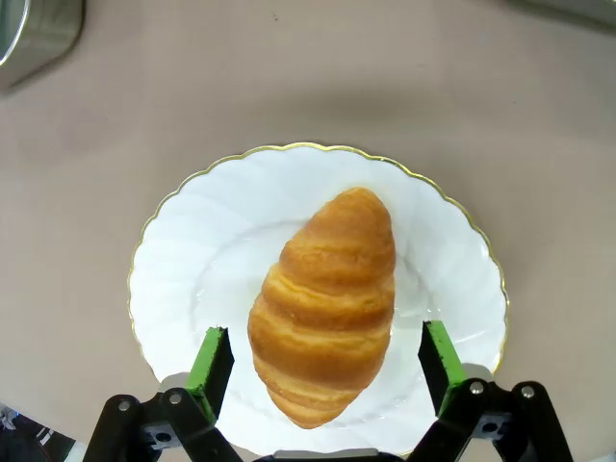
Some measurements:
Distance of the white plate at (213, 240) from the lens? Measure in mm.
Depth: 175 mm.

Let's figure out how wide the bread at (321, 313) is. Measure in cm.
6.2 cm

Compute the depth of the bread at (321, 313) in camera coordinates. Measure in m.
The camera is 0.142 m from the bread at (321, 313).

